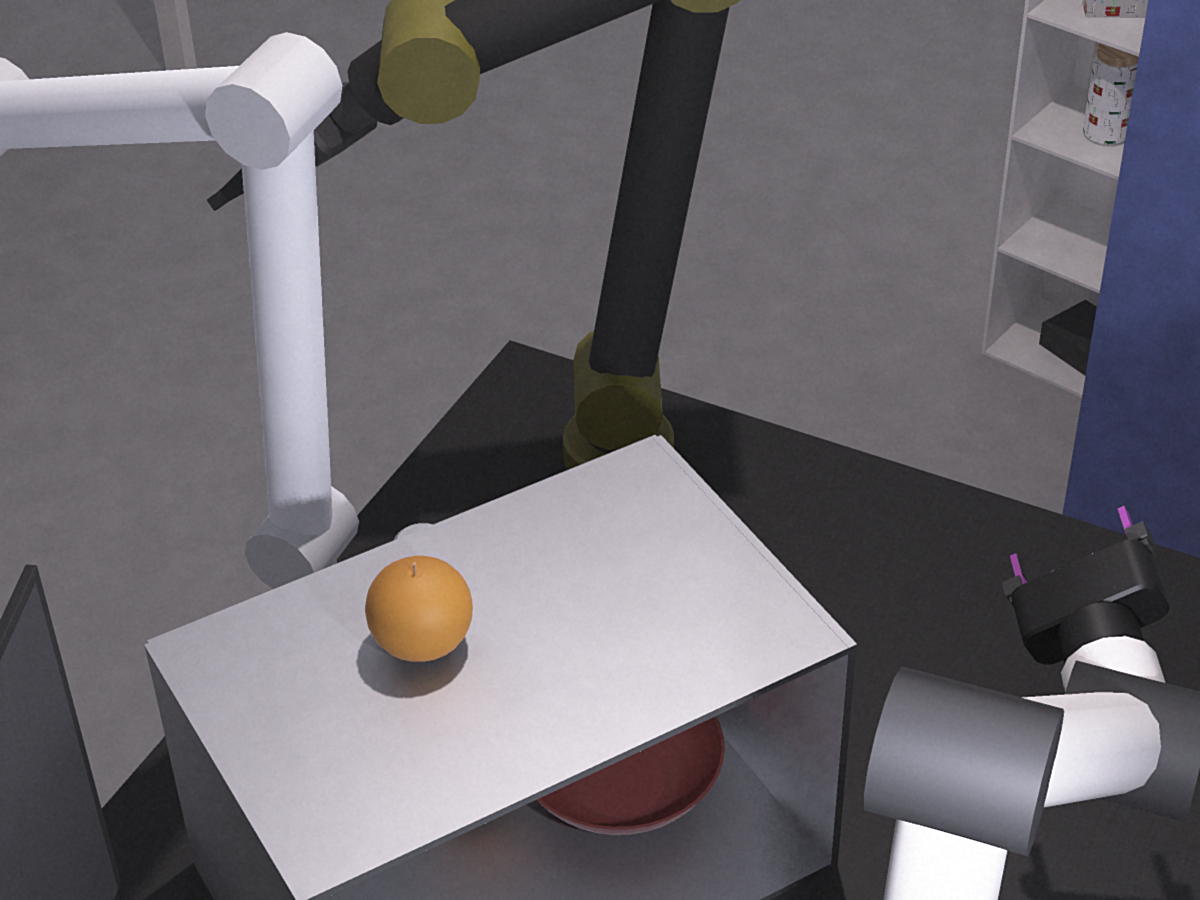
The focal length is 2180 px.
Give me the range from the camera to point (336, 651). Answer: Roughly 1.71 m.
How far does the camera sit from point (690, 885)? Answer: Roughly 1.87 m.
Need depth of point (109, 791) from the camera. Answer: Roughly 2.93 m.
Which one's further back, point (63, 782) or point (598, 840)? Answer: Point (598, 840).
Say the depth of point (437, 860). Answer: Roughly 1.90 m.
